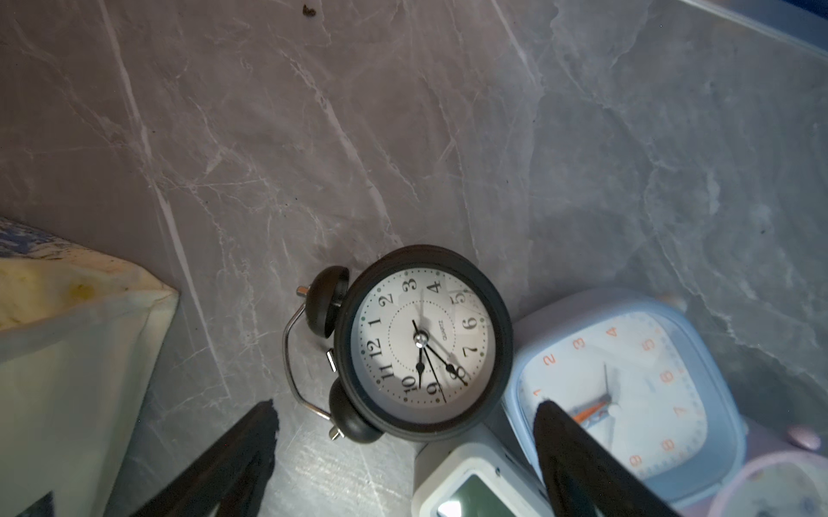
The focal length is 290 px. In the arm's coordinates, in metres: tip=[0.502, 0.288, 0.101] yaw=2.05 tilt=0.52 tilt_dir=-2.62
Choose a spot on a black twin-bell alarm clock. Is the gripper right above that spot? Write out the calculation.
Black twin-bell alarm clock: pixel (423, 341)
Going straight down, the gripper lands at: (409, 370)
Offset right in the image ≈ 0.006 m
Offset up in the image ≈ 0.015 m
Image right, in the arm's axes = (cos(yaw), sin(yaw)) = (cos(2.05), sin(2.05)) = (-0.461, 0.887)
Image up, in the arm's axes = (-sin(yaw), cos(yaw)) = (-0.887, -0.461)
Move = offset right × image right + offset up × image up = 0.006 × (-0.461, 0.887) + 0.015 × (-0.887, -0.461) = (-0.016, -0.002) m
Target = tip + move = (0.502, 0.288) + (-0.016, -0.002) = (0.486, 0.286) m
Distance to move = √((-0.016)² + (-0.002)²) = 0.016 m
Lined up (within 0.02 m)? 0.016 < 0.02, so yes
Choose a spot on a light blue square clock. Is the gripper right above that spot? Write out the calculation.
Light blue square clock: pixel (628, 393)
Going straight down, the gripper lands at: (409, 370)
Offset right in the image ≈ 0.107 m
Offset up in the image ≈ -0.009 m
Image right, in the arm's axes = (cos(yaw), sin(yaw)) = (cos(2.05), sin(2.05)) = (-0.461, 0.887)
Image up, in the arm's axes = (-sin(yaw), cos(yaw)) = (-0.887, -0.461)
Move = offset right × image right + offset up × image up = 0.107 × (-0.461, 0.887) + (-0.009) × (-0.887, -0.461) = (-0.041, 0.099) m
Target = tip + move = (0.502, 0.288) + (-0.041, 0.099) = (0.461, 0.387) m
Distance to move = √((-0.041)² + 0.099²) = 0.107 m
Lined up (within 0.02 m)? 0.107 ≥ 0.02, so no
